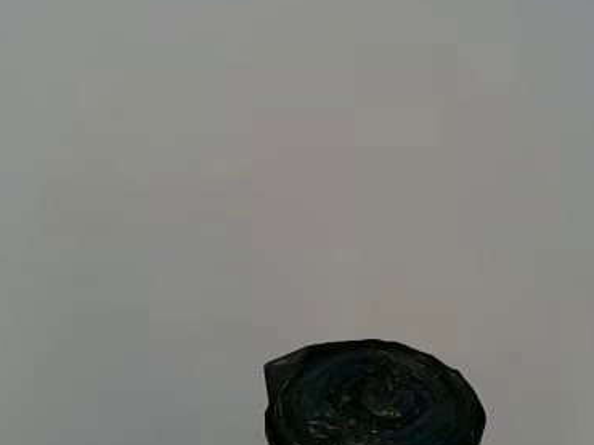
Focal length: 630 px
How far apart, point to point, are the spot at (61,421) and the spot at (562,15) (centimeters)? 44.9
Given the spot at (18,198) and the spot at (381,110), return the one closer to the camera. spot at (381,110)
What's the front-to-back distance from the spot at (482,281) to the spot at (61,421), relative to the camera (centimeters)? 12.5
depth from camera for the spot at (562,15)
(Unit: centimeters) 33.0
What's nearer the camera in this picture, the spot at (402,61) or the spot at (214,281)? spot at (402,61)
